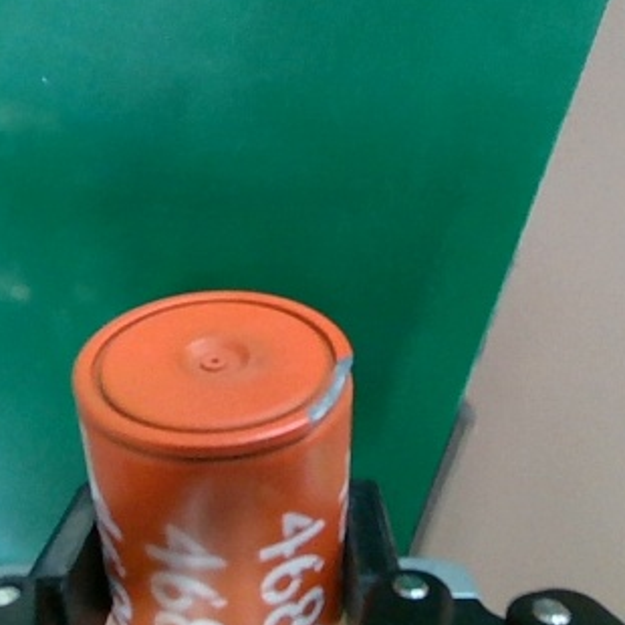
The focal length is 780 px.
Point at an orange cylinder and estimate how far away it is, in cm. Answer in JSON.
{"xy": [218, 513], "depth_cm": 11.5}
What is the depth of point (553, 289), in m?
0.283
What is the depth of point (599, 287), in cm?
28.6
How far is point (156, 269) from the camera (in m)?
0.188
